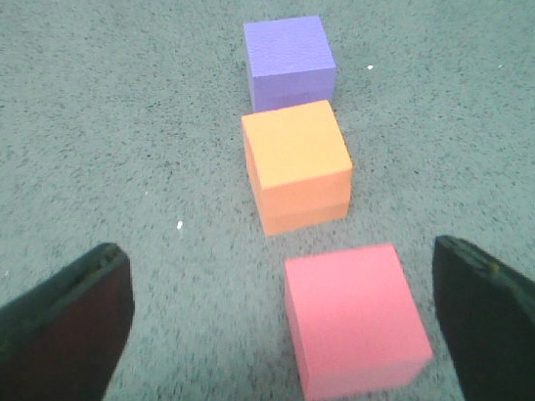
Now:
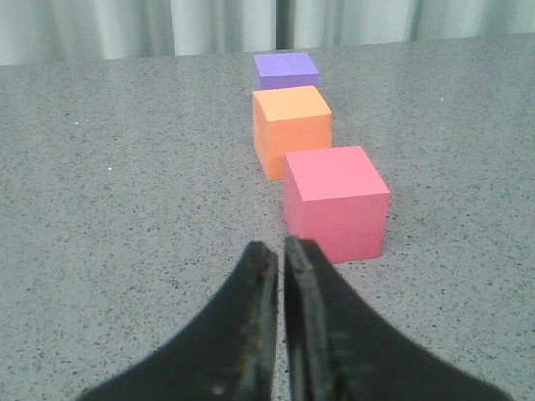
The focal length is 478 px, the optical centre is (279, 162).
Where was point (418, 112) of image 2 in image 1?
[466, 96]
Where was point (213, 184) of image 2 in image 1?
[194, 244]
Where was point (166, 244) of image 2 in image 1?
[134, 362]
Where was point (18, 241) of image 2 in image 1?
out of view
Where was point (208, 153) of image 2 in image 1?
[188, 180]
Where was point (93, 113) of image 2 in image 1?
[36, 103]
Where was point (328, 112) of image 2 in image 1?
[347, 167]
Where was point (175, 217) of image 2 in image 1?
[145, 310]
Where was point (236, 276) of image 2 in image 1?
on the gripper
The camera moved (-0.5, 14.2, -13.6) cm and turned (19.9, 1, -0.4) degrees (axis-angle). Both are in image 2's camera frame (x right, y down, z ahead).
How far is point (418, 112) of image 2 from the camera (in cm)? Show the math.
Same point in image 1: (466, 96)
Lens distortion: small
With the camera's turn undone = (466, 96) rotated by (-19.9, -1, 0.4) degrees = (459, 265)
Parallax in y = 265 - 112 = 153 px
Pixels from centre = 265 - 162 = 103 px
Depth = (focal length * move down - pixels from centre * move ahead) / parallax = (478 * 14.2 - 103 * (-13.6)) / 153 = (6787.6 - (-1400.8)) / 153 = 8188.4 / 153 = 53.5 cm
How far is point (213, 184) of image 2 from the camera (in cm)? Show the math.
Same point in image 1: (194, 244)
Lens distortion: small
With the camera's turn undone = (194, 244) rotated by (-19.9, -1, 0.4) degrees = (172, 434)
Parallax in y = 434 - 184 = 250 px
Pixels from centre = 434 - 162 = 272 px
Depth = (focal length * move down - pixels from centre * move ahead) / parallax = (478 * 14.2 - 272 * (-13.6)) / 250 = (6787.6 - (-3699.2)) / 250 = 10486.8 / 250 = 41.9 cm
